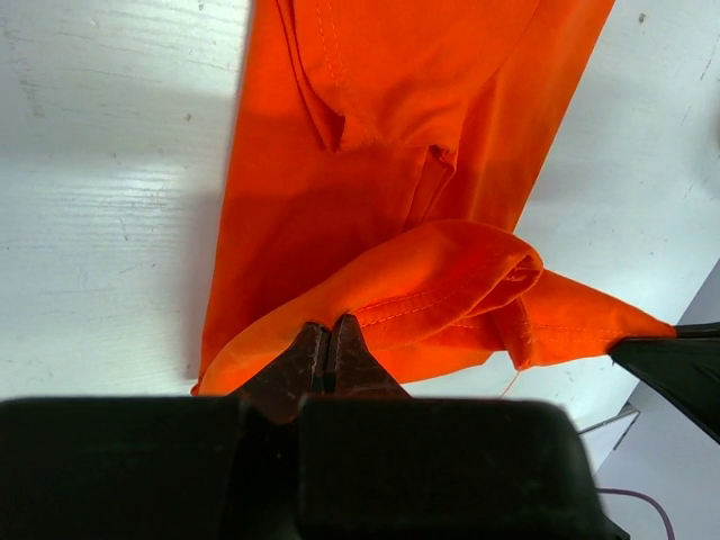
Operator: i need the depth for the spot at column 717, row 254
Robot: 22.6 inches
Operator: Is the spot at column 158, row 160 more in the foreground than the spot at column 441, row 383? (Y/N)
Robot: Y
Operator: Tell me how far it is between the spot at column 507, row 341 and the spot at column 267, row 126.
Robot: 5.8 inches
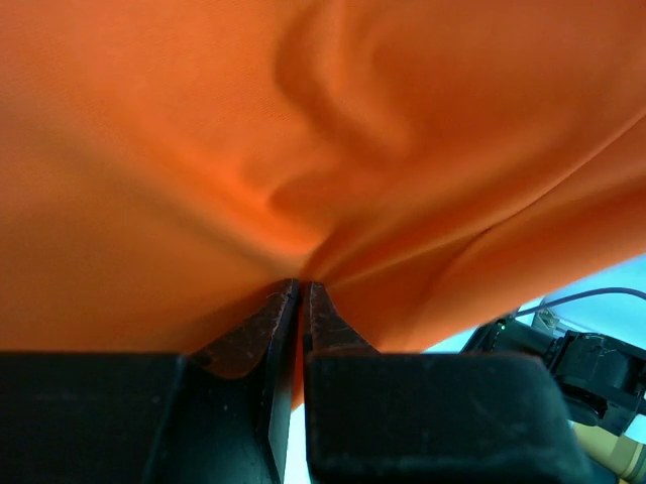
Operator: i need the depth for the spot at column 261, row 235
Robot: 5.1 inches
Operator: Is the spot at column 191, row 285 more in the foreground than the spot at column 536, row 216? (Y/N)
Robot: Y
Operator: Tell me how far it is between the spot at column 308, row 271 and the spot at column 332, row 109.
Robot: 2.3 inches
